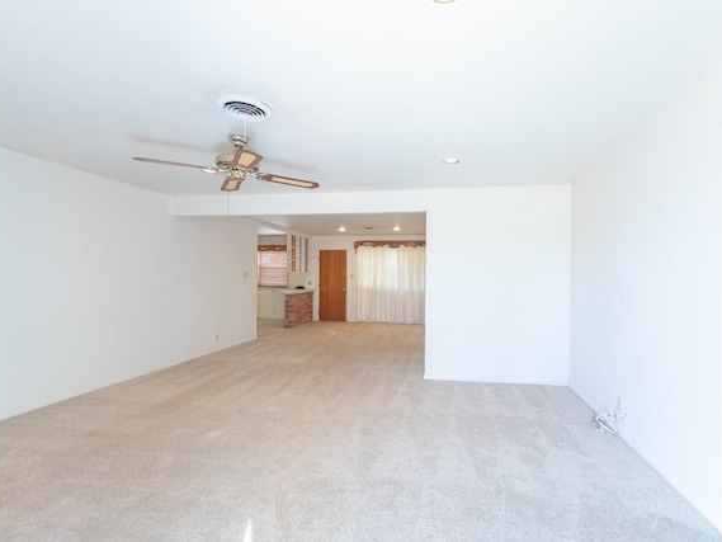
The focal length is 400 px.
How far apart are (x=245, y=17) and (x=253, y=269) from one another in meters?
6.17

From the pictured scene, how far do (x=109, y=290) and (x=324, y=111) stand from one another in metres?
3.48

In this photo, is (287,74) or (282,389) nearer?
(287,74)

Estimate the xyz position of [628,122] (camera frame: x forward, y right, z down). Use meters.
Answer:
(2.77, 1.82, -1.01)

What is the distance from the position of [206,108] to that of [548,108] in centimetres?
212

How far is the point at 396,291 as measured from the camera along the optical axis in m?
10.1

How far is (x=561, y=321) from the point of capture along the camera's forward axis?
4.66 m

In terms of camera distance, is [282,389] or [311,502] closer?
[311,502]

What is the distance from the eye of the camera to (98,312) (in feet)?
14.2

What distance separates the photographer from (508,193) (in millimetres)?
4765

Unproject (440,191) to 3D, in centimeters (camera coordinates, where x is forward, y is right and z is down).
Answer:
(489, 97, -97)

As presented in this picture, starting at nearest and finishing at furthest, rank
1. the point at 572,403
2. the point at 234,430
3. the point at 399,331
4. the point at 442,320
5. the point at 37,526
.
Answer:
the point at 37,526 < the point at 234,430 < the point at 572,403 < the point at 442,320 < the point at 399,331

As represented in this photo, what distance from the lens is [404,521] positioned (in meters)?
2.08

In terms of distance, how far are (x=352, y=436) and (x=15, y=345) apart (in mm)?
3081

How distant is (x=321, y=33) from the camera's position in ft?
5.65

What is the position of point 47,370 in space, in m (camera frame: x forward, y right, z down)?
(3.78, -3.01, 0.95)

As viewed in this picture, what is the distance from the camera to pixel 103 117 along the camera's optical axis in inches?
105

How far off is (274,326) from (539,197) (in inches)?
256

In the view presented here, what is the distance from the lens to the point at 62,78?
212 cm

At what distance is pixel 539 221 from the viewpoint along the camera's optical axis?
471 cm

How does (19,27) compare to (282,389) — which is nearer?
(19,27)

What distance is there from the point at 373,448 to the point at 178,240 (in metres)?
4.12

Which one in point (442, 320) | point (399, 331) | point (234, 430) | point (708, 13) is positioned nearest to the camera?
point (708, 13)
